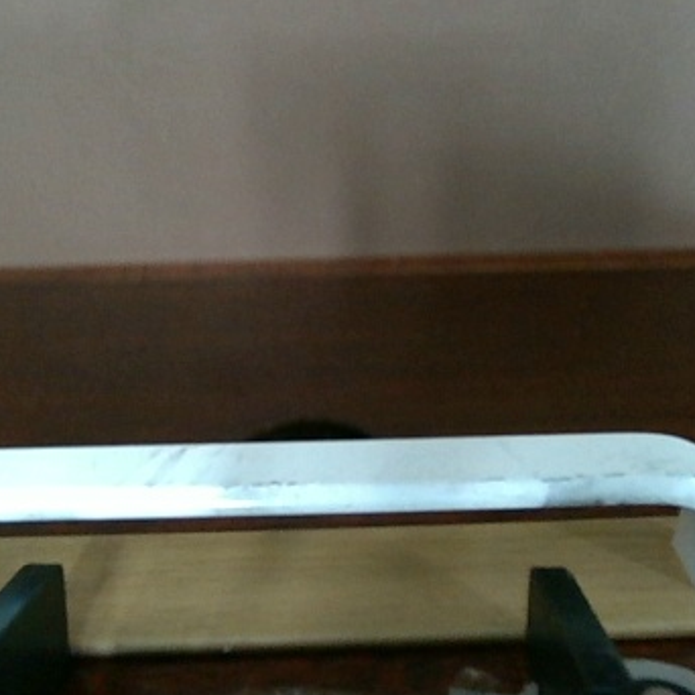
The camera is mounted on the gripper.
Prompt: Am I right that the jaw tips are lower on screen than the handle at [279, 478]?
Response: Yes.

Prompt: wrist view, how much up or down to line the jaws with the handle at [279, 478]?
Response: Approximately 0.035 m up.

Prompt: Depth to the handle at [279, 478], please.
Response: It's 0.139 m away.

